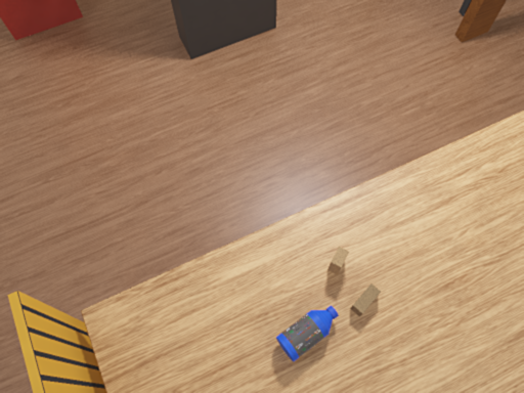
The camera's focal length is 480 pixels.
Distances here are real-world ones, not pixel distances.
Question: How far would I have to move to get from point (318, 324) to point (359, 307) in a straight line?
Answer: 4 inches

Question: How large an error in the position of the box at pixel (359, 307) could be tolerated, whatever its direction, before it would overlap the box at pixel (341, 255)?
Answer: 3 inches

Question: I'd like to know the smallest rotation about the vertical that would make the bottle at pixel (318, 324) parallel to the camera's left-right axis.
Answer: 36 deg

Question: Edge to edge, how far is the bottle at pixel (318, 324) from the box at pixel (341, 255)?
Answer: 3 inches

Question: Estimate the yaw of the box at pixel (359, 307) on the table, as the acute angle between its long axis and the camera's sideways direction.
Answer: 47 deg

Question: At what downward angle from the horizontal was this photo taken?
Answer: 66 deg

